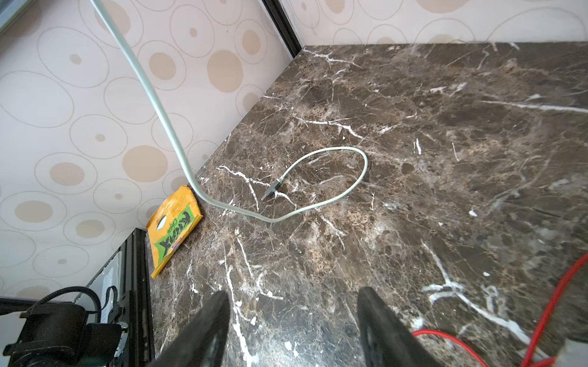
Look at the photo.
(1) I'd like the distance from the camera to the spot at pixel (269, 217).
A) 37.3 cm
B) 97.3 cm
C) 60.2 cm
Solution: A)
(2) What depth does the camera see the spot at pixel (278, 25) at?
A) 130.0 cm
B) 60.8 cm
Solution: B)
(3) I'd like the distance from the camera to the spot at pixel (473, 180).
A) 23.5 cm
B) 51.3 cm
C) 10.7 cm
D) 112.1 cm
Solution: A)
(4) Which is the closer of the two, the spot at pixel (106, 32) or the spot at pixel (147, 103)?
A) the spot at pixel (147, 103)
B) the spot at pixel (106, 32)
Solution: B)
